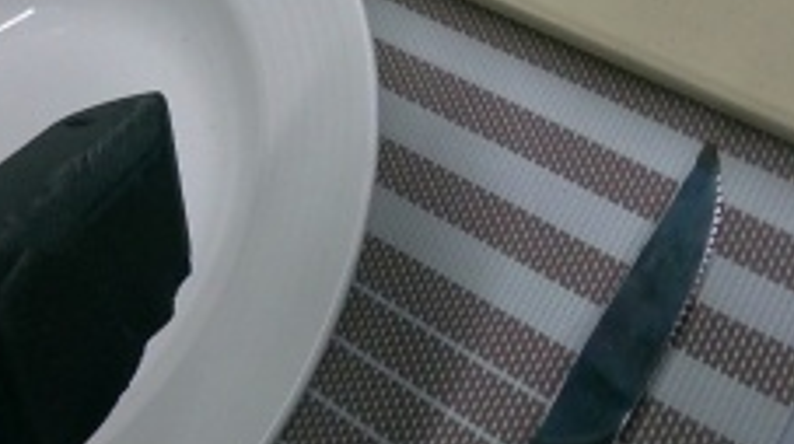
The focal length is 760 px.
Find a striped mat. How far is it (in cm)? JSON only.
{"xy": [459, 312], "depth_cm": 17.0}
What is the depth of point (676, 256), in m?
0.166
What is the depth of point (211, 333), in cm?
15.3
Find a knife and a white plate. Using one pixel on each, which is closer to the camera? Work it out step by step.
Knife: at (606, 382), depth ≈ 15.7 cm
White plate: at (57, 68), depth ≈ 21.0 cm
Compare the depths: 15.7 < 21.0
Answer: knife
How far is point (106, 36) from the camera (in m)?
0.211
